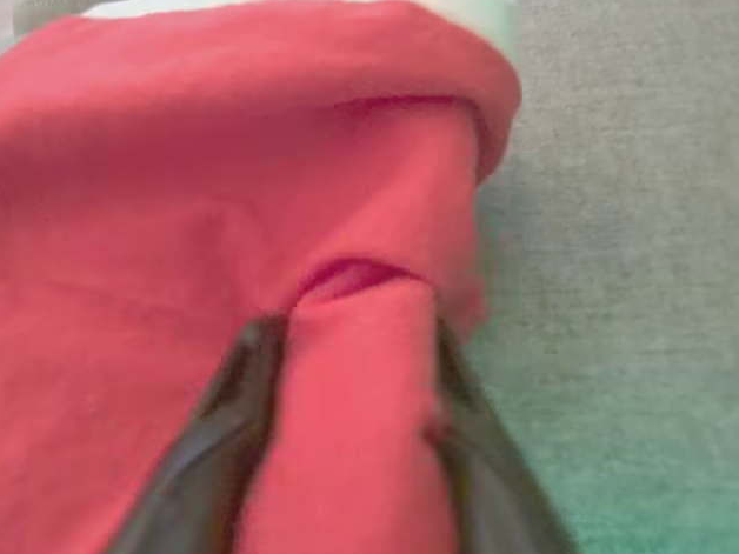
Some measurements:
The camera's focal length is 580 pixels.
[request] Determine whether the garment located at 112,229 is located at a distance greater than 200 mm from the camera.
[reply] no
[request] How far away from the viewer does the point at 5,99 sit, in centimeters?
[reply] About 10.2 cm.
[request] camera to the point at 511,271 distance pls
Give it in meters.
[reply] I'd say 0.116 m.
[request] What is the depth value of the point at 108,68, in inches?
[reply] Around 4.1 in.
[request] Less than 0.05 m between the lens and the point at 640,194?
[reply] no
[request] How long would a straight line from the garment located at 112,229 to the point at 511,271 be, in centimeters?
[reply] Just about 7.6 cm.
